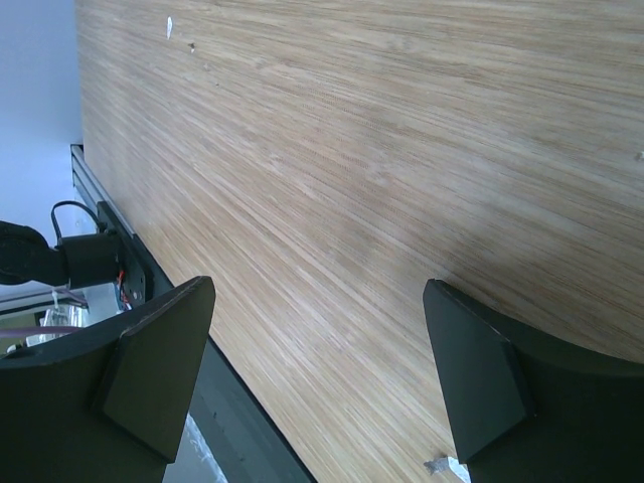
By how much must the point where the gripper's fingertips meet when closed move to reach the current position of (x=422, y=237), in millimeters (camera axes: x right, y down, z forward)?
(41, -19, 4)

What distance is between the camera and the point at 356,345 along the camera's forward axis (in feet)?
0.62

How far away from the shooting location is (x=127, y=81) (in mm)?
400

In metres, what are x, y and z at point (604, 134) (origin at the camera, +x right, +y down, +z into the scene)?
(0.075, -0.028, 0.104)

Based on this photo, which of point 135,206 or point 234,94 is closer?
point 234,94

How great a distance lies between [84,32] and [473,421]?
2.051 ft

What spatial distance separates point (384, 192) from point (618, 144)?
0.266 feet

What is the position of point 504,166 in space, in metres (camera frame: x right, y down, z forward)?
(0.058, -0.024, 0.125)

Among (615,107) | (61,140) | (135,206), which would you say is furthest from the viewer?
(61,140)

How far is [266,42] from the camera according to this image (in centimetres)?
21.2

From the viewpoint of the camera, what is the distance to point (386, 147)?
0.525ft

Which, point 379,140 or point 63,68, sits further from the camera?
point 63,68

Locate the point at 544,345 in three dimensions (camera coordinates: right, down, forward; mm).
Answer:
(48, 23, 84)

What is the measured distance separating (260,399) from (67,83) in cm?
62.4

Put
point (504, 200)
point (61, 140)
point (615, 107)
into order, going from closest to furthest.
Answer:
1. point (615, 107)
2. point (504, 200)
3. point (61, 140)

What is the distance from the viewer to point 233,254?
0.27 metres

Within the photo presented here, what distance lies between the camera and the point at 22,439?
2.38 inches

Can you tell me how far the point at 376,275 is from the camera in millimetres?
174

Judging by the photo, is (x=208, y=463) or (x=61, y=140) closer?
(x=208, y=463)

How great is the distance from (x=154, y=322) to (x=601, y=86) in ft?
0.43

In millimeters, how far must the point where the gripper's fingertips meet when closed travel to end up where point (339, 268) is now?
45

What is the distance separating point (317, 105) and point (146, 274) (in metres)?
0.31

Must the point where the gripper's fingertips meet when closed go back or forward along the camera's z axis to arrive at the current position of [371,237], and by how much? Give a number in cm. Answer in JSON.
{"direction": "forward", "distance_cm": 2.4}

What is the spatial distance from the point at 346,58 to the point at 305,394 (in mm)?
181

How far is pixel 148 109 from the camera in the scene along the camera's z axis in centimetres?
36.5

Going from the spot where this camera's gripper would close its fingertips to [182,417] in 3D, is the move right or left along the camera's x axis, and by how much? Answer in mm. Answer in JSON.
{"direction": "left", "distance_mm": 41}

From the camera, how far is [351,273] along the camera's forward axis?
18.6 cm
